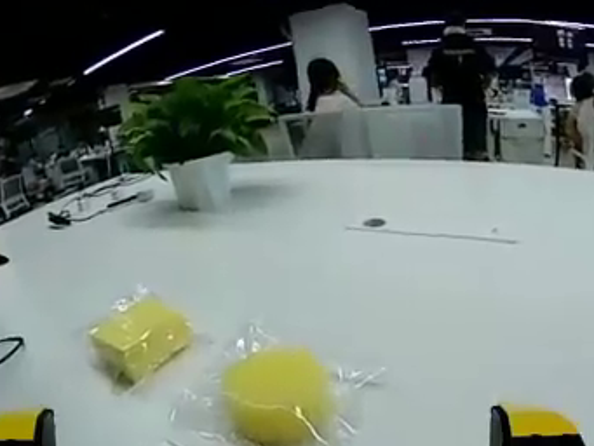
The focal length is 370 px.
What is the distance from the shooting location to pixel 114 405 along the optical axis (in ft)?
0.915

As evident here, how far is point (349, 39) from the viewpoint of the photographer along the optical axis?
15.054 feet

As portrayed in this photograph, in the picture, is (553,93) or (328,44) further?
(328,44)

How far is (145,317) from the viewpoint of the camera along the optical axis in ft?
1.154

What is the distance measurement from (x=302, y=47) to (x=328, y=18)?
599 mm

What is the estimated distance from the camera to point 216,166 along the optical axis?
83.9 centimetres

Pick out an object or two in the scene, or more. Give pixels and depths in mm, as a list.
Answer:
- white table (549, 310): 323 mm
- potted plant (192, 136): 795 mm
- round block (276, 394): 237 mm
- rectangular block (140, 337): 320 mm

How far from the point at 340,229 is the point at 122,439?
478 millimetres

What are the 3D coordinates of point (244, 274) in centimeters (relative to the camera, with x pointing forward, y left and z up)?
(51.3, 7.4, -7.2)

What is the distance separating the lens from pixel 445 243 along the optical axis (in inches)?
20.45

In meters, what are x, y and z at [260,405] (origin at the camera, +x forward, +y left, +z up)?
(0.229, 0.024, -0.125)

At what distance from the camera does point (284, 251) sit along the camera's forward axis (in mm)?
567

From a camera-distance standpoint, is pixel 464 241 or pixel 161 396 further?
pixel 464 241

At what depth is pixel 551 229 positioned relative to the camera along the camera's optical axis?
0.514 metres

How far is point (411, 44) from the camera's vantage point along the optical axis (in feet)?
16.337

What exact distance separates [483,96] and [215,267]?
2.568 metres

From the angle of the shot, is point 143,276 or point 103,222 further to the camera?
point 103,222

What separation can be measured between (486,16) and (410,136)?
4582mm
